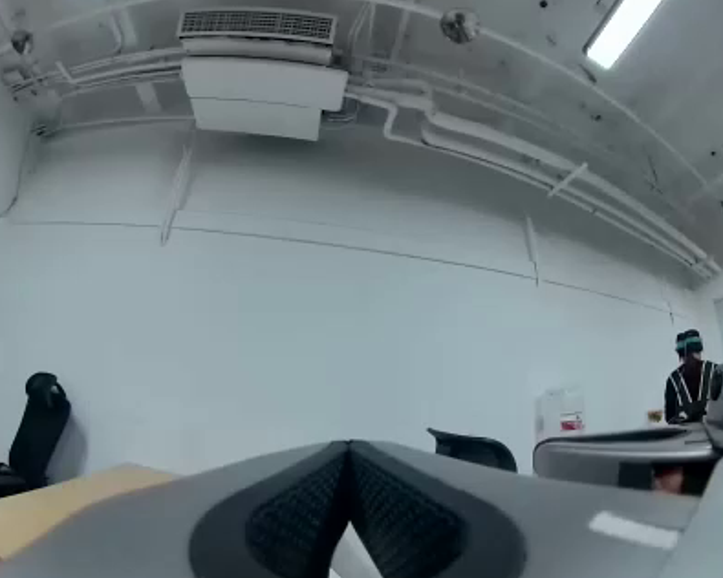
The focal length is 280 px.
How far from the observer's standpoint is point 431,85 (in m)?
1.682

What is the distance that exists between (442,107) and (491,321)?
6.232 ft

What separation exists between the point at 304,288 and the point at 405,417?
3.169 feet

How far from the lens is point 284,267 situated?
1.661 m

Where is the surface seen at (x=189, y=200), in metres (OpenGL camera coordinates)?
(-1.205, 0.644, -1.722)

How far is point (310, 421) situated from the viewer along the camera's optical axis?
1.355m

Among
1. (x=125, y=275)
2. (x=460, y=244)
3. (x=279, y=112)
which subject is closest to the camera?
(x=125, y=275)

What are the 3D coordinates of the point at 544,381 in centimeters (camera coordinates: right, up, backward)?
(134.0, -65.5, -174.3)

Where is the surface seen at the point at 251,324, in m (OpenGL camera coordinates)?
(-0.624, -0.199, -1.489)

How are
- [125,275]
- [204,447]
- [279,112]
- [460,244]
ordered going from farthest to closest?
[460,244]
[279,112]
[125,275]
[204,447]

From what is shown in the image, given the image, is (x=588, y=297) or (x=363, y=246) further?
(x=588, y=297)

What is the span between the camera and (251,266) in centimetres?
162.2

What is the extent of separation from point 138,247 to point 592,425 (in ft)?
11.739

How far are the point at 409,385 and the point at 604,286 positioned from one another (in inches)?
94.00

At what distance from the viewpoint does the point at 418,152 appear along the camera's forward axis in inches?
92.43

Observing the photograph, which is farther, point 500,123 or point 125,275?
point 500,123

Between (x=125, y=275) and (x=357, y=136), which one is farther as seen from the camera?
(x=357, y=136)

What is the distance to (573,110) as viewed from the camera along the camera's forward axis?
2.202m

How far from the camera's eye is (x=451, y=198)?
2203 mm

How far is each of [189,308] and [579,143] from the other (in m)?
3.578

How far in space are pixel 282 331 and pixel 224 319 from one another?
349 millimetres

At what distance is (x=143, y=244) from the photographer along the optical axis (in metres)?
1.523

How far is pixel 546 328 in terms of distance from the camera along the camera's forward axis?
6.292 ft
